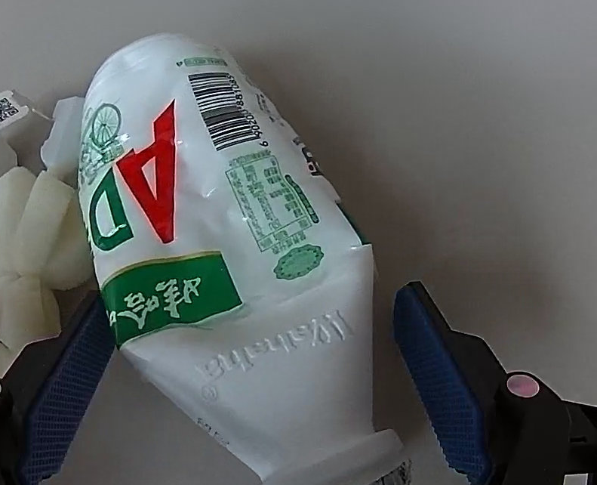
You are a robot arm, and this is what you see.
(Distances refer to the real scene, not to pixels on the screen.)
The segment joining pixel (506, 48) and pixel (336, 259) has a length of 136 mm.
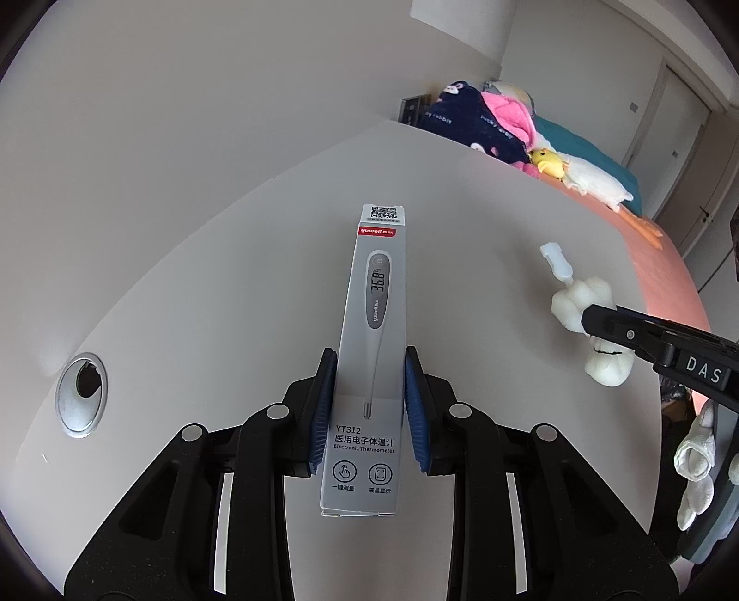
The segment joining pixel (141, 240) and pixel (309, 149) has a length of 228 mm.
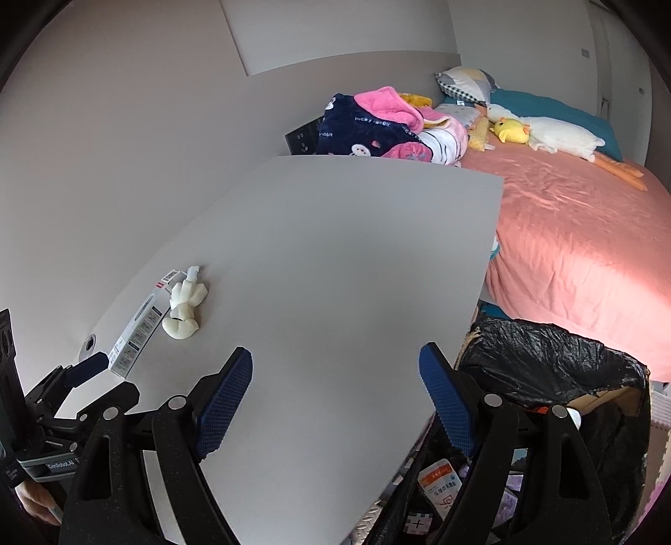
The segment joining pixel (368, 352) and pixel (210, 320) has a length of 175 mm.
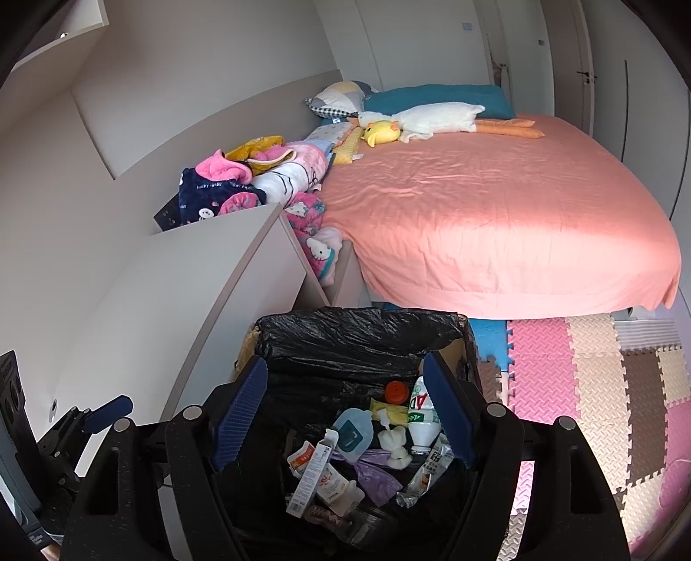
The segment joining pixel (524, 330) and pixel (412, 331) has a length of 839 mm.
